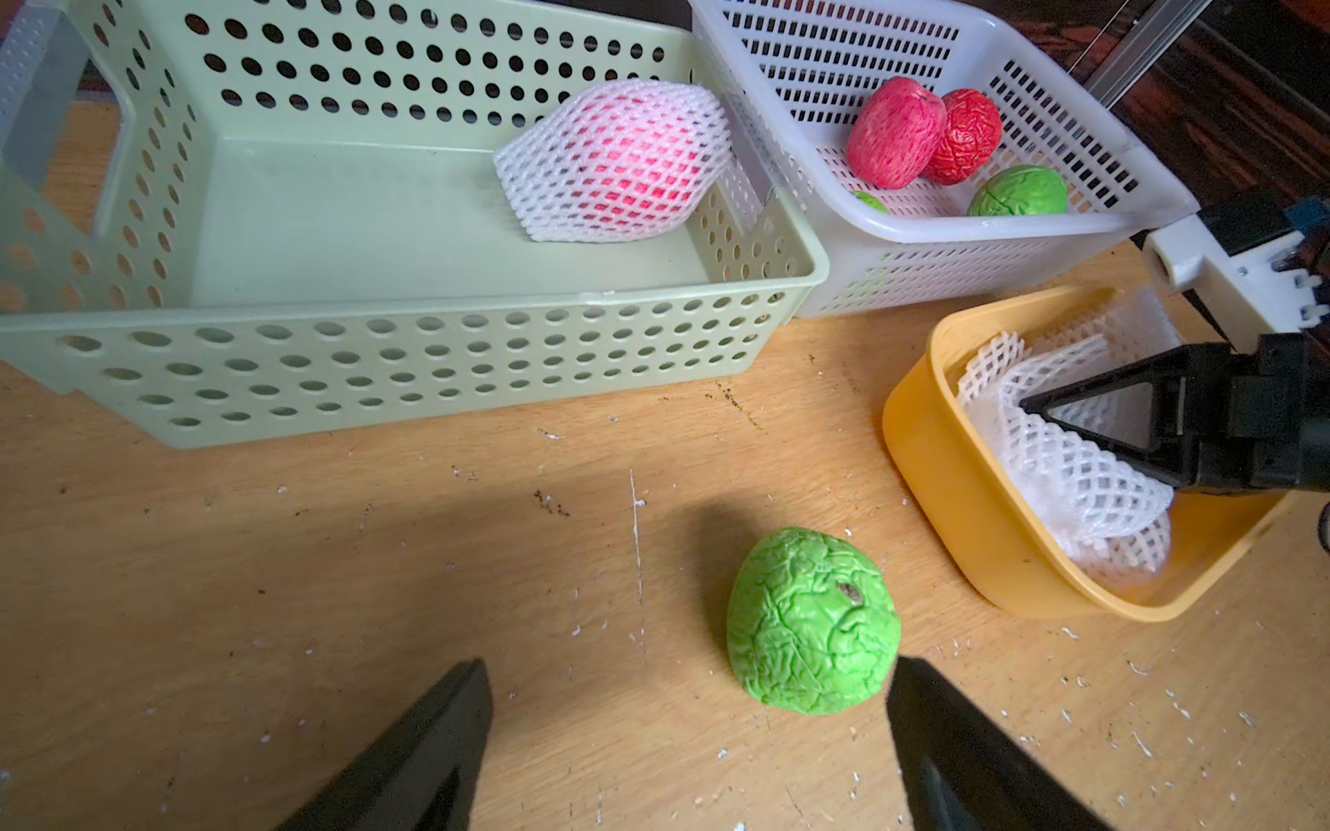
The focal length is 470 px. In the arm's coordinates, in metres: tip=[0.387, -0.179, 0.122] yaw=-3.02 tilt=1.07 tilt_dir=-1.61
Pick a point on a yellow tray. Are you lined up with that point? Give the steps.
Yellow tray: at (1004, 549)
Going straight down, the gripper lands at: (602, 716)
Offset right in the picture ≈ 0.181 m
Offset up in the picture ≈ 0.065 m
Picture right, in the arm's axes = (cos(yaw), sin(yaw)) = (cos(-3.02), sin(-3.02)) = (-0.993, -0.121)
Picture up, in the arm's axes = (-sin(yaw), cos(yaw)) = (0.121, -0.993)
Move = offset right × picture right + offset up × picture up = 0.181 × (-0.993, -0.121) + 0.065 × (0.121, -0.993) = (-0.172, -0.086) m
Goal = tip + move = (0.387, -0.179) + (-0.172, -0.086) = (0.215, -0.265) m
Distance to move = √((-0.172)² + (-0.086)²) = 0.192 m
Lined up (within 0.02 m)? 0.192 ≥ 0.02, so no
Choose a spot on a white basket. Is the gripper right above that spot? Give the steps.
White basket: at (805, 56)
Going straight down, the gripper lands at: (602, 716)
Offset right in the picture ≈ 0.114 m
Offset up in the picture ≈ 0.428 m
Picture right, in the arm's axes = (cos(yaw), sin(yaw)) = (cos(-3.02), sin(-3.02)) = (-0.993, -0.121)
Picture up, in the arm's axes = (-sin(yaw), cos(yaw)) = (0.121, -0.993)
Move = offset right × picture right + offset up × picture up = 0.114 × (-0.993, -0.121) + 0.428 × (0.121, -0.993) = (-0.061, -0.439) m
Goal = tip + move = (0.387, -0.179) + (-0.061, -0.439) = (0.326, -0.618) m
Distance to move = √((-0.061)² + (-0.439)²) = 0.443 m
Lined up (within 0.02 m)? 0.443 ≥ 0.02, so no
